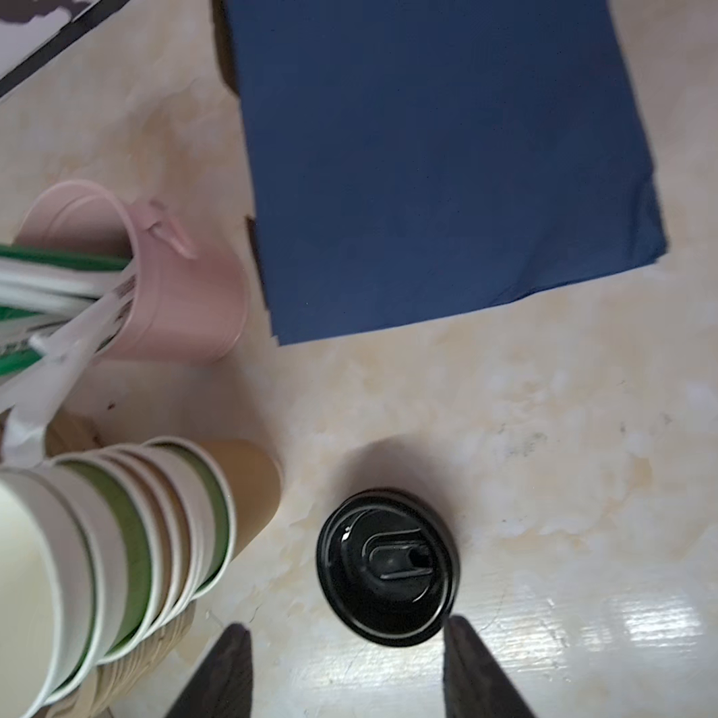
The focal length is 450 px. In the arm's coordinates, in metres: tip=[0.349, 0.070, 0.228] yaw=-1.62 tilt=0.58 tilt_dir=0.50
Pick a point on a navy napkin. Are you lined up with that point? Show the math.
Navy napkin: pixel (445, 160)
Where the gripper would land: (455, 481)
Offset right in the picture ≈ 0.002 m
Offset up in the picture ≈ 0.168 m
Picture right, in the arm's axes = (cos(yaw), sin(yaw)) = (cos(-1.62), sin(-1.62)) = (-0.049, -0.999)
Picture up, in the arm's axes = (-sin(yaw), cos(yaw)) = (0.999, -0.049)
Move = offset right × picture right + offset up × picture up = 0.002 × (-0.049, -0.999) + 0.168 × (0.999, -0.049) = (0.168, -0.010) m
New position = tip + move = (0.349, 0.070) + (0.168, -0.010) = (0.517, 0.060) m
Distance to move = √(0.168² + (-0.010)²) = 0.168 m
Lined up (within 0.02 m)? 0.168 ≥ 0.02, so no
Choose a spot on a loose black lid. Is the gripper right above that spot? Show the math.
Loose black lid: pixel (387, 564)
Where the gripper would land: (455, 481)
Offset right in the picture ≈ -0.042 m
Offset up in the picture ≈ -0.050 m
Picture right, in the arm's axes = (cos(yaw), sin(yaw)) = (cos(-1.62), sin(-1.62)) = (-0.049, -0.999)
Picture up, in the arm's axes = (-sin(yaw), cos(yaw)) = (0.999, -0.049)
Move = offset right × picture right + offset up × picture up = -0.042 × (-0.049, -0.999) + (-0.050) × (0.999, -0.049) = (-0.048, 0.044) m
New position = tip + move = (0.349, 0.070) + (-0.048, 0.044) = (0.301, 0.114) m
Distance to move = √((-0.048)² + 0.044²) = 0.065 m
Lined up (within 0.02 m)? 0.065 ≥ 0.02, so no
